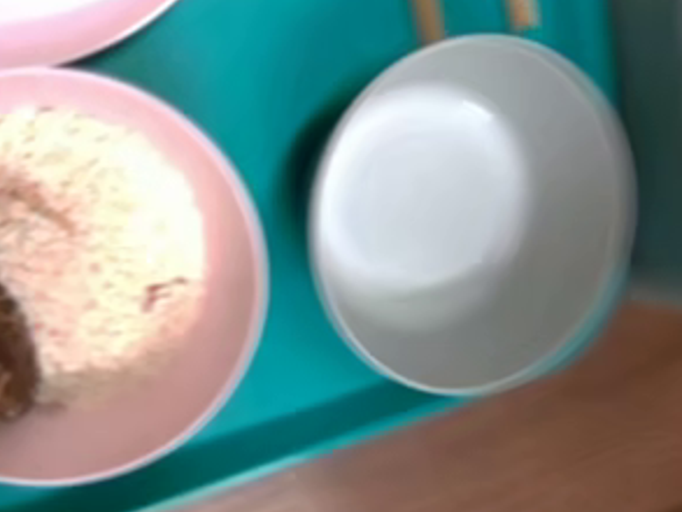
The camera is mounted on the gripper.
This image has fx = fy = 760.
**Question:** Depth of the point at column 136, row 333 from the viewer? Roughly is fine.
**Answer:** 254 millimetres.

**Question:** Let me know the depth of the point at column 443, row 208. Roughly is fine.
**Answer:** 295 millimetres.

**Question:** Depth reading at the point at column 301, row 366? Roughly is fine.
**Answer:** 290 millimetres.

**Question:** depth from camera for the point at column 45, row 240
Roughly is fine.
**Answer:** 236 millimetres.

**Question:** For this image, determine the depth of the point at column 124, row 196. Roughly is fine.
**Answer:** 244 millimetres.

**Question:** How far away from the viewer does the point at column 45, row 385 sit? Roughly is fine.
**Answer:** 246 millimetres.

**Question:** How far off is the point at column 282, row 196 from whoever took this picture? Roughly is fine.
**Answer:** 278 millimetres.

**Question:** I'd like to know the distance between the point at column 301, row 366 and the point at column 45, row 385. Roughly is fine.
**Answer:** 94 millimetres.

